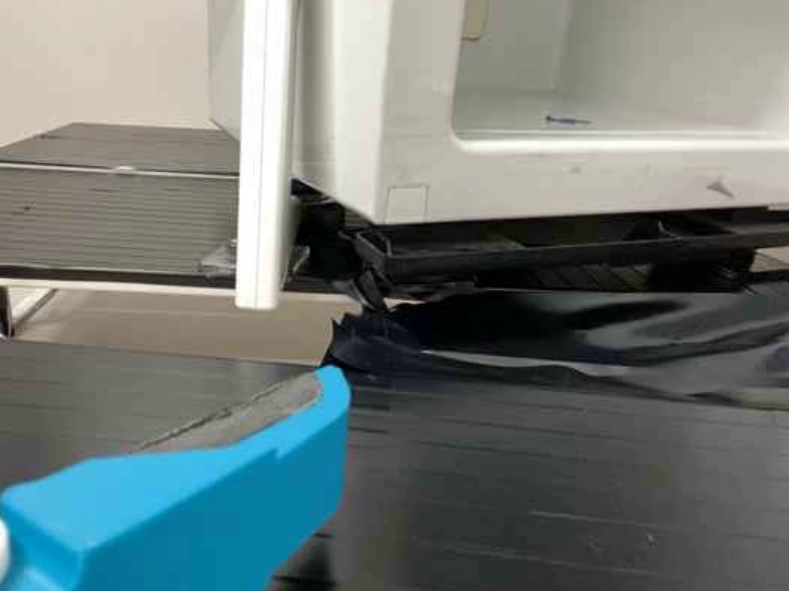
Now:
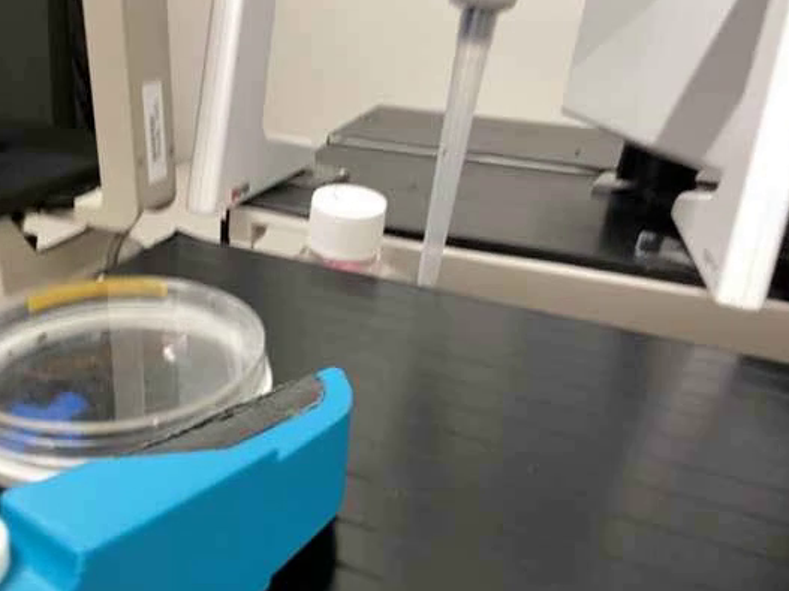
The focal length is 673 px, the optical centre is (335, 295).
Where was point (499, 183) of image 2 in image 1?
[132, 198]
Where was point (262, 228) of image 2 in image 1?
out of view
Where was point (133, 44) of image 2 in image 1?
out of view
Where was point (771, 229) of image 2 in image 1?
[257, 232]
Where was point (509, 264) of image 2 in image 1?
[77, 288]
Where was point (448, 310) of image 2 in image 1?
out of view
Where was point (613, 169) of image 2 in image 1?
hidden
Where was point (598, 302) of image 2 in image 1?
[168, 318]
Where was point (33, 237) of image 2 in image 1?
out of view
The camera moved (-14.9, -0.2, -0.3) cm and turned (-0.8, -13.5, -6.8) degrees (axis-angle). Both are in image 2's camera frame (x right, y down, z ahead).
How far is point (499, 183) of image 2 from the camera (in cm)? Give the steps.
In image 1: (132, 198)
Lens distortion: small
Without the rotation = (132, 198) rotated by (0.8, 13.5, 6.8) degrees = (309, 179)
Shift in x = 309 - 499 = -190 px
Pixels from centre = 309 - 335 = -26 px
Depth = (focal length · move right - pixels from centre · move ahead) / shift = (673 · (-14.9) - (-26) · (-0.3)) / (-190) = (-10027.7 - 7.8) / (-190) = -10035.5 / (-190) = 52.8 cm
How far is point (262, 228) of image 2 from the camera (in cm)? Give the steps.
In image 1: out of view, so can't triangulate
Estimated depth ≈ 42.6 cm
